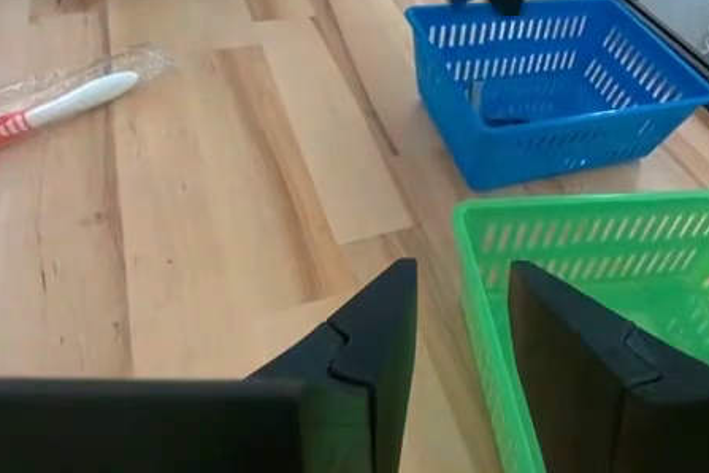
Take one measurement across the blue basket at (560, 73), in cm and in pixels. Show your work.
Physical size ≈ 15.5 cm
Edges: (423, 103), (673, 53)
Apparent size = √((673 − 423)² + (103 − 53)²) = 255 px
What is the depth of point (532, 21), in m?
0.341
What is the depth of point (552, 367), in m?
0.079
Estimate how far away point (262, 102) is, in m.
0.313
